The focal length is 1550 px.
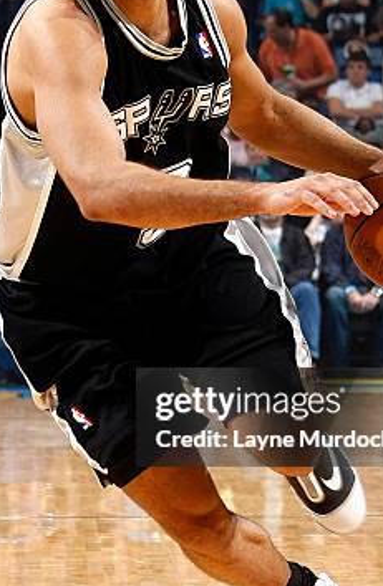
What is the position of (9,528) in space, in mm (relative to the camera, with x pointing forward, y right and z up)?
(5374, -627, -812)

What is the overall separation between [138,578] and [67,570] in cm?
24

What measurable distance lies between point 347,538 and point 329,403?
64.7 inches

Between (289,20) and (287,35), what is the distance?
0.15 m

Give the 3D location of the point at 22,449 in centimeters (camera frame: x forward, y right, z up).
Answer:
(725, -79, -73)

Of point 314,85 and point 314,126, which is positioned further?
point 314,85

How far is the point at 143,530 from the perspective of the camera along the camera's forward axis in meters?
5.41

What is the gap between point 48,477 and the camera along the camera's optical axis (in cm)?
647

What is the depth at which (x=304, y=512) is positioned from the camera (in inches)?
227

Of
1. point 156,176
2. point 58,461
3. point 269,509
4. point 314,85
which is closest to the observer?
point 156,176

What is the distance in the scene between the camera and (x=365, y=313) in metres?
9.42

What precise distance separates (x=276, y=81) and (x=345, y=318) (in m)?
2.18

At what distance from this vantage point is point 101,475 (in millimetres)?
3473

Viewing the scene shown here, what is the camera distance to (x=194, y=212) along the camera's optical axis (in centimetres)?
290

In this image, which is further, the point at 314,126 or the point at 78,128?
the point at 314,126

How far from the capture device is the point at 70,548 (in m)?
5.05

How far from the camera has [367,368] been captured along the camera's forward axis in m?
9.51

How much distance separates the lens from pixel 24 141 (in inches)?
135

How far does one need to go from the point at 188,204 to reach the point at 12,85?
2.20 feet

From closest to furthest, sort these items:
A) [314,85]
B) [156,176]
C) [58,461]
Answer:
[156,176] < [58,461] < [314,85]

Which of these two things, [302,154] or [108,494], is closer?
[302,154]

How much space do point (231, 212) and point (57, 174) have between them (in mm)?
688

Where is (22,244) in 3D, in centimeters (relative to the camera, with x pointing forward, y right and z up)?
(355, -39, 11)
